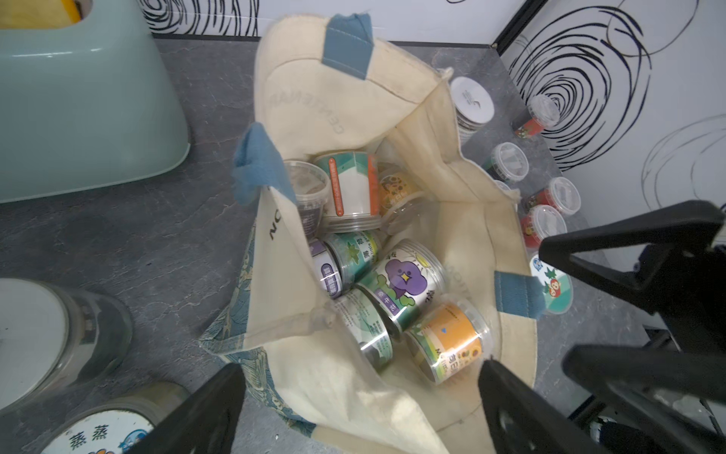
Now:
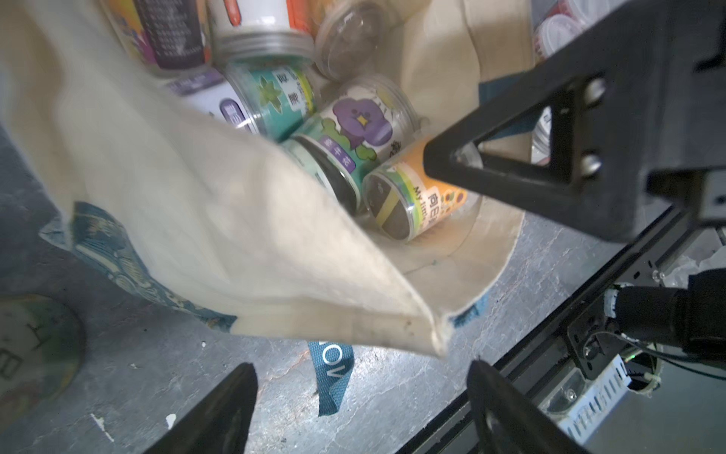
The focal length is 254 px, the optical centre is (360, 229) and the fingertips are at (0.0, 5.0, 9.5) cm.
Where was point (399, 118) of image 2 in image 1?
[433, 275]
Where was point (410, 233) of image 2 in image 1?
[436, 381]
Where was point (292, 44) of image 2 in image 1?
[370, 224]
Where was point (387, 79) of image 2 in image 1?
[424, 247]
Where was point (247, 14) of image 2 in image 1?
[347, 210]
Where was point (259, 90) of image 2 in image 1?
[346, 251]
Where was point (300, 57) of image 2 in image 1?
[372, 229]
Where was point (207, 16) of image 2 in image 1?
[322, 211]
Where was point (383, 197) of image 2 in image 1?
[415, 350]
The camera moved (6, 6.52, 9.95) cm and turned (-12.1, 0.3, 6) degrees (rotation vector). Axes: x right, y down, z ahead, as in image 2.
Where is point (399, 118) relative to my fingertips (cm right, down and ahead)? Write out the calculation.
In image 1: (433, 275)
Lens distortion: small, but non-square pixels can throw off triangulation
Depth by eye ≈ 19.1 cm
Right of the camera ≈ 2.9 cm
Down from the camera ≈ -7.8 cm
From the fingertips = (right, down, depth) - fingertips = (2.9, -7.8, 19.1) - (0.0, 5.0, 9.5) = (2.9, -12.8, 9.6) cm
Between the fingers? no
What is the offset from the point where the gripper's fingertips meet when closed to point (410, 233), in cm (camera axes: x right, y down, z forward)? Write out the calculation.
In image 1: (436, 381)
Lens distortion: small, but non-square pixels can throw off triangulation
Depth by eye ≈ 16.2 cm
Right of the camera = (x - centre x) · depth / focal length = (410 - 360) · 16.2 / 254 = 3.2 cm
Down from the camera = (y - centre y) · depth / focal length = (233 - 229) · 16.2 / 254 = 0.3 cm
From the fingertips = (right, down, depth) - fingertips = (3.2, 0.3, 16.2) - (0.0, 5.0, 9.5) = (3.2, -4.7, 6.7) cm
Between the fingers? no
